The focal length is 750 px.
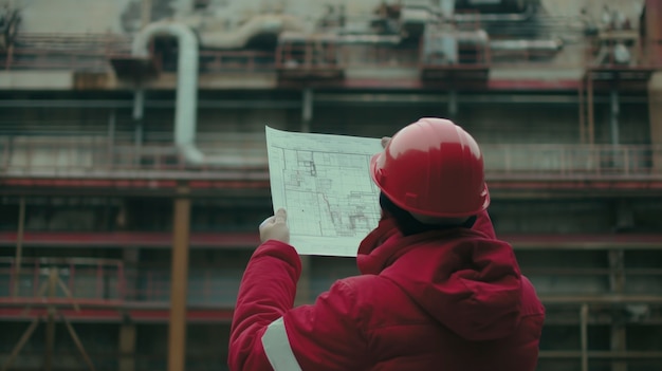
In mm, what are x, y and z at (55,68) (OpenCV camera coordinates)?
(-5081, -2165, 13852)

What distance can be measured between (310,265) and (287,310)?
423 inches

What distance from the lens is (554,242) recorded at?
11.6 meters

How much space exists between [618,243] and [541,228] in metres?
1.30

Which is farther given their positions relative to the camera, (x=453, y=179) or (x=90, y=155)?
(x=90, y=155)

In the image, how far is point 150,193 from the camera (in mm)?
11367

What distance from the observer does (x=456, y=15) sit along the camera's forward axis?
1398cm

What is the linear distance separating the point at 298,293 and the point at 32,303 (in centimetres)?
388

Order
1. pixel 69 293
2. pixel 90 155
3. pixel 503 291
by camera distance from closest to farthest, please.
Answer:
1. pixel 503 291
2. pixel 69 293
3. pixel 90 155

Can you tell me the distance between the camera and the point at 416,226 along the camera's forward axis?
1303 mm

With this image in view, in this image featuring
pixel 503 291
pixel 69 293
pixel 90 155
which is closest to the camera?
pixel 503 291

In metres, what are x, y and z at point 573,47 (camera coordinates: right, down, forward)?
(4.48, -2.55, 13.85)

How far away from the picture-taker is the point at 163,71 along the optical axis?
545 inches

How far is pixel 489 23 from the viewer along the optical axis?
1396 centimetres

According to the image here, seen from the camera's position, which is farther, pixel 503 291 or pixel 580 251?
pixel 580 251

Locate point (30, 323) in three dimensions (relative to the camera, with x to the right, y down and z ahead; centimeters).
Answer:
(-473, 218, 1181)

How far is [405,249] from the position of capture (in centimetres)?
126

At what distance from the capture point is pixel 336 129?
13586 millimetres

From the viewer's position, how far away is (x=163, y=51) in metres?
13.8

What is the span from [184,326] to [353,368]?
9.85 meters

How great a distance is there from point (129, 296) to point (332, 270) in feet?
10.7

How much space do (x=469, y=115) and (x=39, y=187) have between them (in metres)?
7.41

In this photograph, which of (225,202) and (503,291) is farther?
(225,202)
